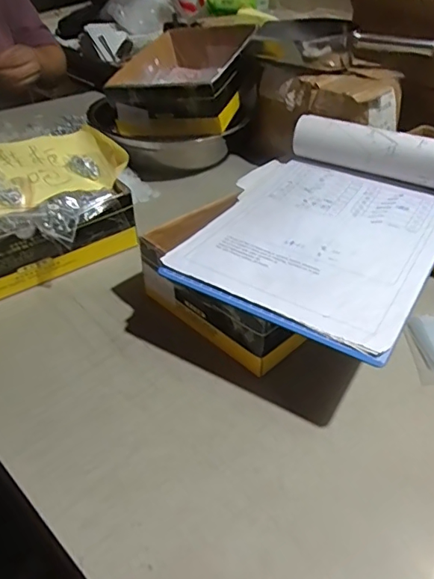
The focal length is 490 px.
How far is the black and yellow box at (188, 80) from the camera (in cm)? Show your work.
Endpoints: (105, 83), (244, 82)
Real size ≈ 21.8 cm
Size in the image = √((244 - 105)² + (83 - 82)²) = 139 px
Distance = focal length · real size / size in the image = 490 · 21.8 / 139 = 76.8 cm
